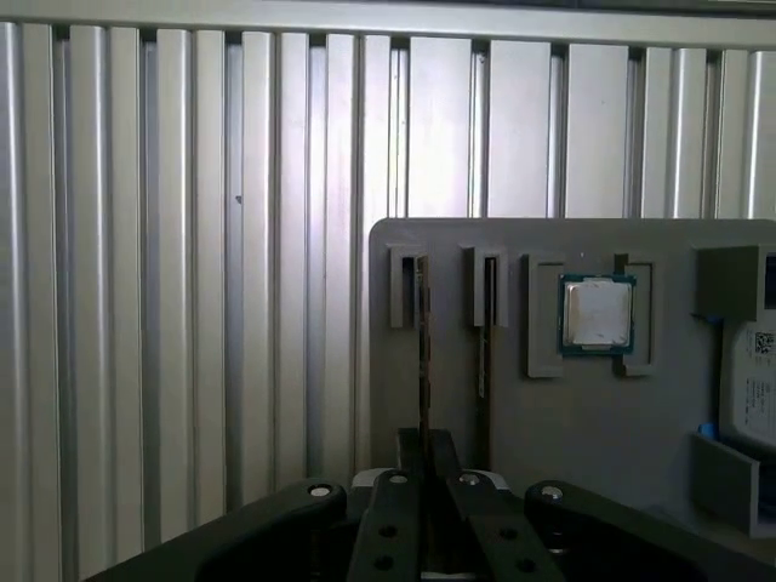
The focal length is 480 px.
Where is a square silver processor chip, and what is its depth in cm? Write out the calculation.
Position in the image: (597, 302)
Endpoints: (596, 349), (598, 278)
Apparent size = sqrt((598 - 596)^2 + (349 - 278)^2) = 71 px
Actual size ≈ 3.3 cm
Distance from the camera = focal length * actual size / apparent size = 480 * 3.3 / 71 = 22.3 cm
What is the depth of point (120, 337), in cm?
22.8
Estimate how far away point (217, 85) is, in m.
0.225
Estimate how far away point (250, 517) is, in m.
0.096
